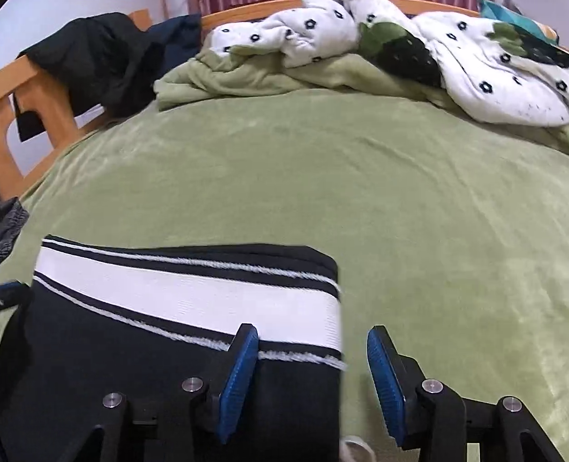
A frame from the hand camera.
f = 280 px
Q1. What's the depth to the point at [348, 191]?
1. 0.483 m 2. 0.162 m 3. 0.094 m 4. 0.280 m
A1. 4

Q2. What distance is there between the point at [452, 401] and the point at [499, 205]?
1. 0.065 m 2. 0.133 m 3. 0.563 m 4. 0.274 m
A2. 4

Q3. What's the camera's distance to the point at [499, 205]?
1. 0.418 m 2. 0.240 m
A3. 2

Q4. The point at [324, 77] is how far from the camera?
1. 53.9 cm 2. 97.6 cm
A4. 1

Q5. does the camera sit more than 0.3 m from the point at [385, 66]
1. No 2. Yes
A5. 2

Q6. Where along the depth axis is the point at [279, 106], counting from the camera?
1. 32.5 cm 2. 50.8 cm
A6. 2

